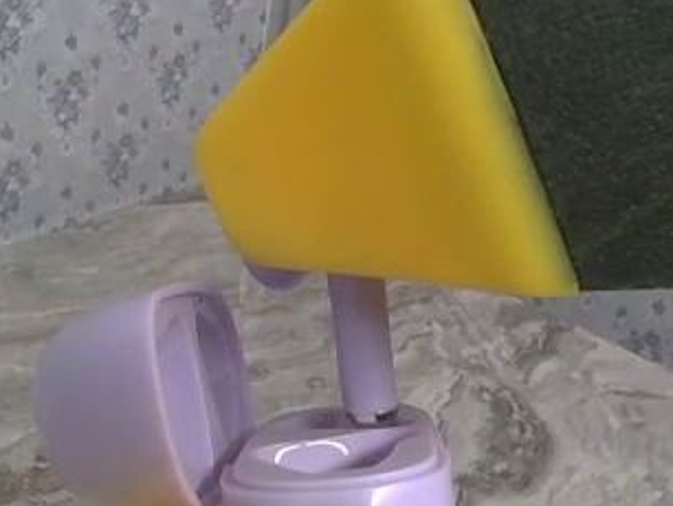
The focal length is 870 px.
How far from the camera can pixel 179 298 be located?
0.083 metres

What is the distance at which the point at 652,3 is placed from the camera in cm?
6.4

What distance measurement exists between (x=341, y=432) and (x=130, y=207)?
2.349ft

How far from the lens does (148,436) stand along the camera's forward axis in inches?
2.74

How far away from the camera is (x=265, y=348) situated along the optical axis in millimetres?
603

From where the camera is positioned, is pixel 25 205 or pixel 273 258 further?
pixel 25 205

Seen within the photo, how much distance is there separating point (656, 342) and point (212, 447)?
0.730m

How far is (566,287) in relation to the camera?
0.073 metres

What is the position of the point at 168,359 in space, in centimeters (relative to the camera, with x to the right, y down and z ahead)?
(-1.5, 1.0, 7.8)

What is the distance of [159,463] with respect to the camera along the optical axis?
0.070 meters

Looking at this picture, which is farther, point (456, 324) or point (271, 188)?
point (456, 324)

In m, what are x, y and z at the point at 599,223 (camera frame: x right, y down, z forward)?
(0.021, -0.002, 0.070)

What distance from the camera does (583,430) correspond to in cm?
58.6

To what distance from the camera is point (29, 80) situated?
65.5cm

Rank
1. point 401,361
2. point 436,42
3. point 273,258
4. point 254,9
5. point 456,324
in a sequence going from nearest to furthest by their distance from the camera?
point 436,42 < point 273,258 < point 401,361 < point 456,324 < point 254,9

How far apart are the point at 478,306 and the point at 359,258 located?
0.643 m

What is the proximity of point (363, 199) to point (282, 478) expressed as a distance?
2.6 cm

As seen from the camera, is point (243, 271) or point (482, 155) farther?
point (243, 271)

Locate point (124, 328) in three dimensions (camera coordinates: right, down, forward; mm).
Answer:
(-18, 6, 73)

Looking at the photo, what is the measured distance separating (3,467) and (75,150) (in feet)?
1.081

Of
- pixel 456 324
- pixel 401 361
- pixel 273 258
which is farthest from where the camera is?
pixel 456 324

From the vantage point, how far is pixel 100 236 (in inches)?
27.83
